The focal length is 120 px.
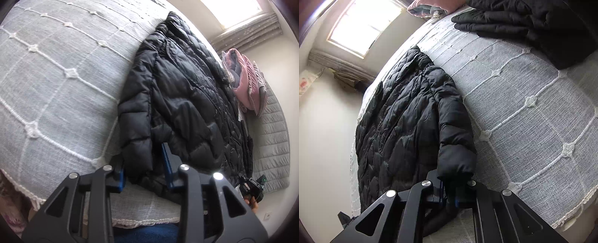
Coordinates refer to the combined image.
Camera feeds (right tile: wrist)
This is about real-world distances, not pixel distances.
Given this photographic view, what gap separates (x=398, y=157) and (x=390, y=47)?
7.887ft

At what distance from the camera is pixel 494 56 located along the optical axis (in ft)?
0.543

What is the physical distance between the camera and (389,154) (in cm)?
21.2

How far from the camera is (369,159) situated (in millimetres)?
320

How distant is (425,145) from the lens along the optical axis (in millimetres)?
155

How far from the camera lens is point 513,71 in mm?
135

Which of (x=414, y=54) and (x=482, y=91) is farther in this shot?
(x=414, y=54)

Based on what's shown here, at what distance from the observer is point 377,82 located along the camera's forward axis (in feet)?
3.072

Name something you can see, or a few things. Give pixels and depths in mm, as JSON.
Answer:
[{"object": "puffed sleeve", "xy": [456, 135], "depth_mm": 100}]

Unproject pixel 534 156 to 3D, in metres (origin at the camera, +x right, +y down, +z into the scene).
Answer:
(0.087, 0.027, 0.093)

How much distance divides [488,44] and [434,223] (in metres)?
0.330

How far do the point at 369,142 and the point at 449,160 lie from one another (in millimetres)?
415

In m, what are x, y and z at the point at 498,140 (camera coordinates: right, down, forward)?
(0.056, 0.013, 0.123)

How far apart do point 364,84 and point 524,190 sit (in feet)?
8.446

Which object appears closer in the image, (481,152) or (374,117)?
(481,152)

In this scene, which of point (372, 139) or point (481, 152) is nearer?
point (481, 152)

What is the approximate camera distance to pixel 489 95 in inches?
5.89

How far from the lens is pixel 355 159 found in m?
0.672
